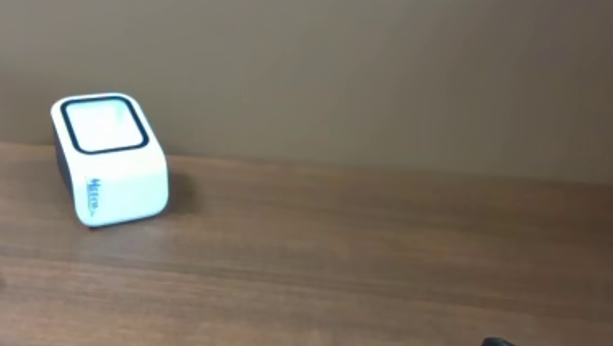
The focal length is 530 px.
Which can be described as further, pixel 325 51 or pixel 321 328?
pixel 325 51

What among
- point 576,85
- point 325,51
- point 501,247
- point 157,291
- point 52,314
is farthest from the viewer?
point 576,85

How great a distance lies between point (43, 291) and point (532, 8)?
1.765 ft

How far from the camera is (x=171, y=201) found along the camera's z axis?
51.7cm

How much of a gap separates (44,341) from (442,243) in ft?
1.148

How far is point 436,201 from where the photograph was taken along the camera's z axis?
0.590 m

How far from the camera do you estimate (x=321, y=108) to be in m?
0.610

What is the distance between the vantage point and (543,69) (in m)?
0.611

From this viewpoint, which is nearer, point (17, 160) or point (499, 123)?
point (17, 160)

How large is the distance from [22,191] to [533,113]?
21.96 inches

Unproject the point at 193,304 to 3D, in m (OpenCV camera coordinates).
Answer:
(-0.084, 0.097, 0.384)

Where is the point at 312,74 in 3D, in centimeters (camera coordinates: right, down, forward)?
(0.4, -10.9, 59.1)

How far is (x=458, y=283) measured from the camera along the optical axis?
45.8 centimetres

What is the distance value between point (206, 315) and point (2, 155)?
0.353 meters

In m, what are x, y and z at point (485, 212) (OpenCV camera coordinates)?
(0.178, 0.041, 0.577)

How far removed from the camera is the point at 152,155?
0.469m

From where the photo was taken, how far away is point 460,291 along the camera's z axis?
1.473ft

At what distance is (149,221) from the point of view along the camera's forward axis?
1.566ft

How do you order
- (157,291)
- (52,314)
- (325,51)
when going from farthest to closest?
(325,51)
(157,291)
(52,314)

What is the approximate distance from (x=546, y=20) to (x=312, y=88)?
24.7 centimetres

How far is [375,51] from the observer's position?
23.07 inches

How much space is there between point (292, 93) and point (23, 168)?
0.310m

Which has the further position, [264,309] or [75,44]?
[75,44]
